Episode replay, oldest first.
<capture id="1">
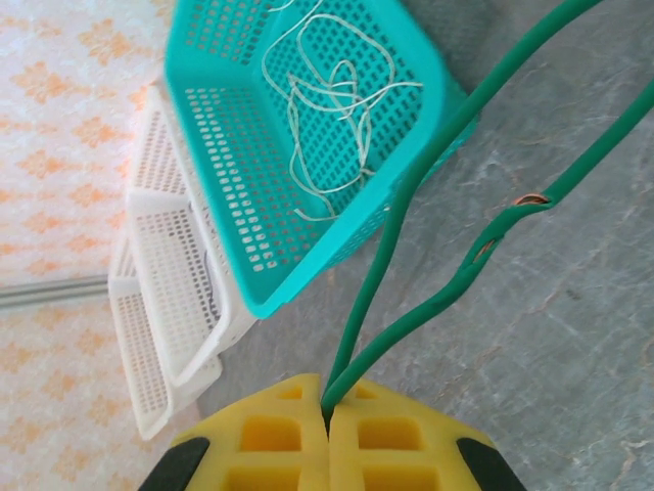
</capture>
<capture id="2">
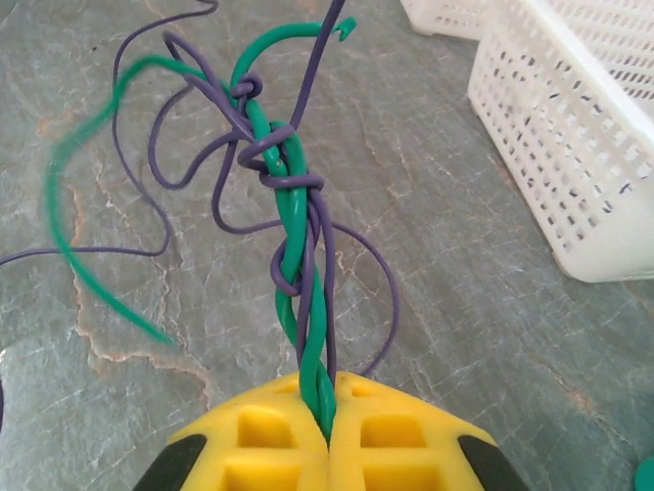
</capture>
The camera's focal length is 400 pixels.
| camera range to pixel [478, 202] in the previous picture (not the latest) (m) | 0.290 |
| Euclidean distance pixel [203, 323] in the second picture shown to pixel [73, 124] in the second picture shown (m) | 0.144 |
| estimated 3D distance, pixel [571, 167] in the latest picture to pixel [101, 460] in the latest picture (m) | 0.267 |
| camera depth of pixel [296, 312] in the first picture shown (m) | 0.487 |
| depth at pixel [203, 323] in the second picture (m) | 0.182 |
